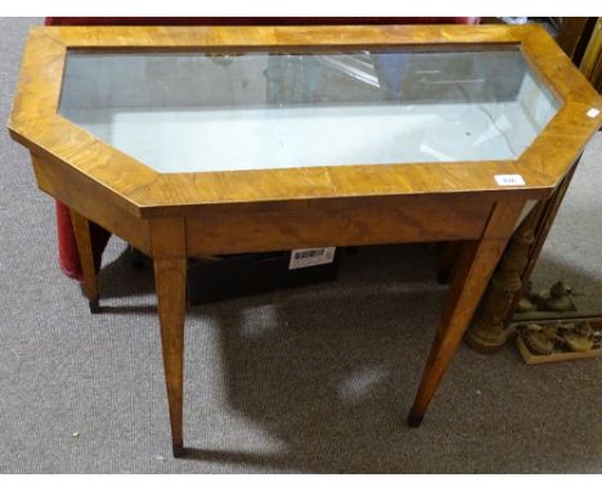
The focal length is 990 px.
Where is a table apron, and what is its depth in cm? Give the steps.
Pixel: (335, 224)
Endpoints: (185, 234), (489, 214)
Apparent size = √((489 - 185)² + (234 - 214)²) = 305 px
Physical size ≈ 47.5 cm
Depth = focal length · physical size / apparent size = 990 · 47.5 / 305 = 154.2 cm
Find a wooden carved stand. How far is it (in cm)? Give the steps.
Pixel: (513, 273)
Endpoints: (477, 350), (578, 160)
Apparent size = √((578 - 477)² + (350 - 160)²) = 215 px
Physical size ≈ 44.1 cm
Depth = focal length · physical size / apparent size = 990 · 44.1 / 215 = 203.1 cm
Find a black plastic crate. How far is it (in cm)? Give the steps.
Pixel: (251, 275)
Endpoints: (188, 282), (337, 267)
Apparent size = √((337 - 188)² + (282 - 267)²) = 150 px
Physical size ≈ 32.6 cm
Depth = focal length · physical size / apparent size = 990 · 32.6 / 150 = 215.2 cm
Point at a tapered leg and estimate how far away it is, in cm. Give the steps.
Pixel: (171, 315)
Endpoints: (166, 220), (176, 456)
Apparent size = √((176 - 166)² + (456 - 220)²) = 236 px
Physical size ≈ 37.6 cm
Depth = focal length · physical size / apparent size = 990 · 37.6 / 236 = 157.7 cm
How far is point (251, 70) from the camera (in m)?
1.803
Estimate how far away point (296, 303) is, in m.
2.202
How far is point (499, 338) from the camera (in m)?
2.116
